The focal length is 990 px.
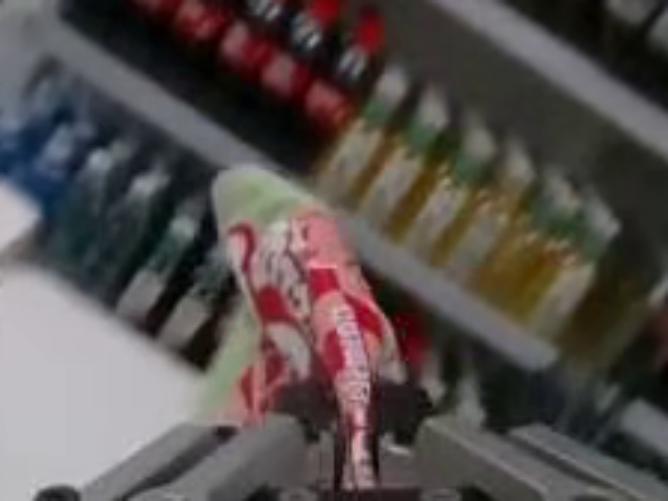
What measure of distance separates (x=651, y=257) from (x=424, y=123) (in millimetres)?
355

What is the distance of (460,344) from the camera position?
1658 mm

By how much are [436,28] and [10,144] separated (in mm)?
712

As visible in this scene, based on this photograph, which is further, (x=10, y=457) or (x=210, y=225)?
(x=210, y=225)

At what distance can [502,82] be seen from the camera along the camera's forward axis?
165.5cm

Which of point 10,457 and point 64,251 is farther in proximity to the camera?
point 64,251

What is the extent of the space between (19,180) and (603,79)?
2.721 feet

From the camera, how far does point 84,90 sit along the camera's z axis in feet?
5.131

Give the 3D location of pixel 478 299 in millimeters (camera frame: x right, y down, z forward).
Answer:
(205, 67, 1436)

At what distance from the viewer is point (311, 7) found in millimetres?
1342

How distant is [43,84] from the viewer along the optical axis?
151.9 cm

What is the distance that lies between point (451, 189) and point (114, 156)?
49.4 cm

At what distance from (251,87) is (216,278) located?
0.925 ft

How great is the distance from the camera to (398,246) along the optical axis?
55.64 inches

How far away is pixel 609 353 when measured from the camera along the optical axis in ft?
4.391

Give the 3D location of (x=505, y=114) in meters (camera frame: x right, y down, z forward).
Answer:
(0.289, -0.232, 1.672)

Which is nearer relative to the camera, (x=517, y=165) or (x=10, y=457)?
(x=10, y=457)

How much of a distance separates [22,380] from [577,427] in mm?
978

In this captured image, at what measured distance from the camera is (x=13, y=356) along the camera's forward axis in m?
0.521

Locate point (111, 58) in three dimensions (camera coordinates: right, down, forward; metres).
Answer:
(-0.307, -0.265, 1.327)

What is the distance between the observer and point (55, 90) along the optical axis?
1526 mm
